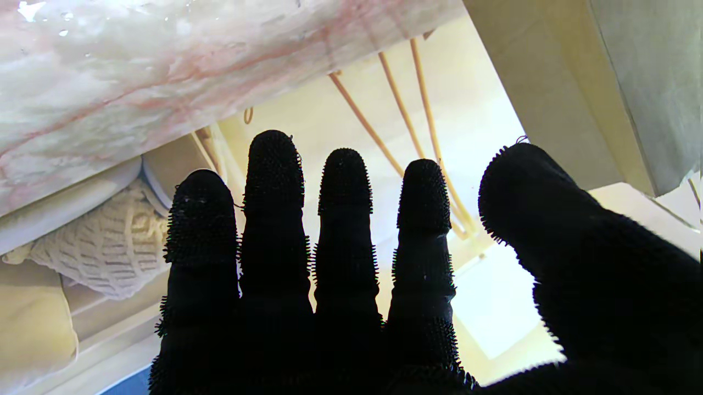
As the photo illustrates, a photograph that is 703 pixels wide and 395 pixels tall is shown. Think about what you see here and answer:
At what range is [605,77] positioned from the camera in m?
0.214

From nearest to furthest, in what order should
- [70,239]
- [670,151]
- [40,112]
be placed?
[670,151], [40,112], [70,239]

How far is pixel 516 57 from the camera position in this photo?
0.277 metres

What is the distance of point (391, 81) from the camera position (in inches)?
22.34

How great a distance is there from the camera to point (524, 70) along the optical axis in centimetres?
27.6

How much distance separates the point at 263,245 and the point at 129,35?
21.9 centimetres

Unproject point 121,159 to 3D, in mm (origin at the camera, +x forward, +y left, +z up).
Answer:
(435, 329, 60)

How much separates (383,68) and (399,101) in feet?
0.219

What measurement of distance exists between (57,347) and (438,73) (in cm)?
75.0

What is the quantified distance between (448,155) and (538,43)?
0.359 m

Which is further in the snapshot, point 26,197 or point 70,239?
point 70,239

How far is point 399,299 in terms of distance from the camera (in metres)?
0.107

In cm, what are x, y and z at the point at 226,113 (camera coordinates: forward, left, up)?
(45.1, 18.0, 13.2)

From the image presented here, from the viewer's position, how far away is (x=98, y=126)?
0.311m

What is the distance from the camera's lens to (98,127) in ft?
1.029

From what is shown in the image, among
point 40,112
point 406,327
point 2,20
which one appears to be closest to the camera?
point 406,327

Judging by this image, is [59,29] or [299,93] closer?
[59,29]

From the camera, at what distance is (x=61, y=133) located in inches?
11.47

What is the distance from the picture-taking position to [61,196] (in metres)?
0.448

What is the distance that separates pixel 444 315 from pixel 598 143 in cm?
23.8

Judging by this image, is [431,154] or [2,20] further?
[431,154]

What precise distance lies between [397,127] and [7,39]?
50.9 centimetres

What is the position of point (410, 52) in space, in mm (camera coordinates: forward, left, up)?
(567, -120, 281)
